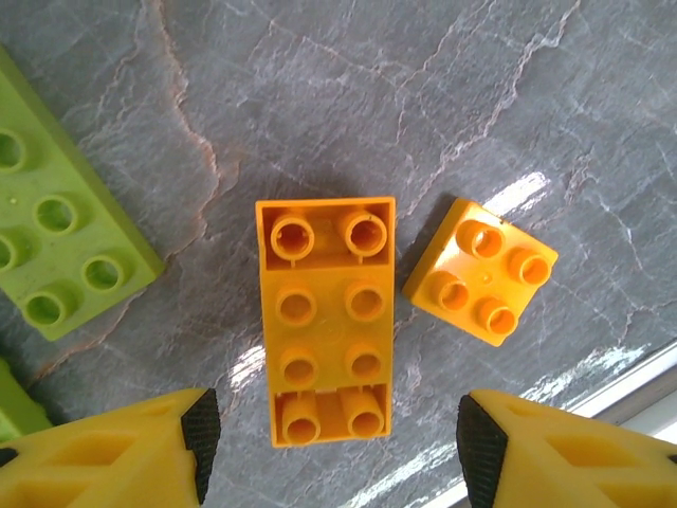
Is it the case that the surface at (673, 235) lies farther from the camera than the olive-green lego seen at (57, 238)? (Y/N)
Y
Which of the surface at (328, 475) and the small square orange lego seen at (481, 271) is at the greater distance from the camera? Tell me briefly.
The surface at (328, 475) is further away.
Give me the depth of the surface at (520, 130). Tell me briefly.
About 4.5 inches.
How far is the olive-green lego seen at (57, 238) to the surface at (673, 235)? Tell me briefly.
Roughly 6.8 inches in a straight line.
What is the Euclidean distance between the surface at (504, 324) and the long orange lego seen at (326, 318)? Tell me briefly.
approx 2.0 inches
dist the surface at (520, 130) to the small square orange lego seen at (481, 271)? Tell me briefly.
Roughly 1.6 inches in a straight line.
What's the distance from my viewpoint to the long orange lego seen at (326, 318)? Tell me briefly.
Roughly 3.9 inches.
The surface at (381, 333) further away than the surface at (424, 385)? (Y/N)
N
